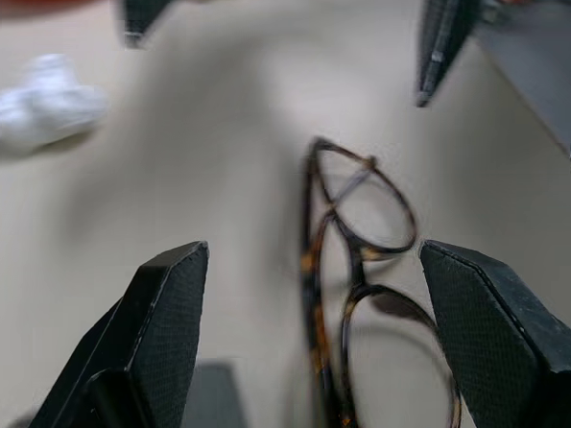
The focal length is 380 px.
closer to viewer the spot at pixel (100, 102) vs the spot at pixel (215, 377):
The spot at pixel (215, 377)
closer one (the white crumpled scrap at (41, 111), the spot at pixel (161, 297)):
The spot at pixel (161, 297)
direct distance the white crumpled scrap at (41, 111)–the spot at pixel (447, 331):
20.1 centimetres
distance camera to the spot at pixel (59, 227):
15.9 centimetres
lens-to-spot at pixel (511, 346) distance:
6.4 centimetres
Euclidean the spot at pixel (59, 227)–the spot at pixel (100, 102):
7.5 centimetres
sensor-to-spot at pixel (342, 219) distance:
15.7 centimetres
